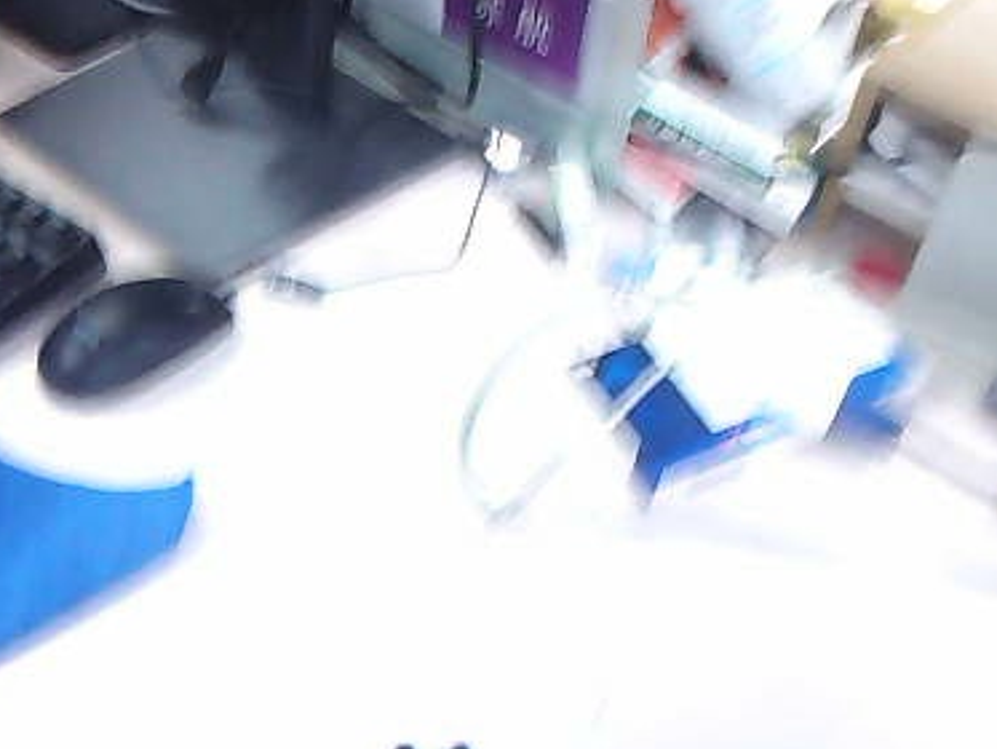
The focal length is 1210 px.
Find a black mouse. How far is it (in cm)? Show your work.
Pixel: (143, 325)
Opposite edges: (40, 374), (207, 290)
Size in the image = √((207 - 40)² + (374 - 290)²) = 187 px
Actual size ≈ 9.7 cm
Depth = focal length · actual size / size in the image = 1210 · 9.7 / 187 = 62.8 cm
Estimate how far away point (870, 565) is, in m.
0.626
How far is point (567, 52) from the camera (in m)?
0.761
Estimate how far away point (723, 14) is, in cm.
80.7
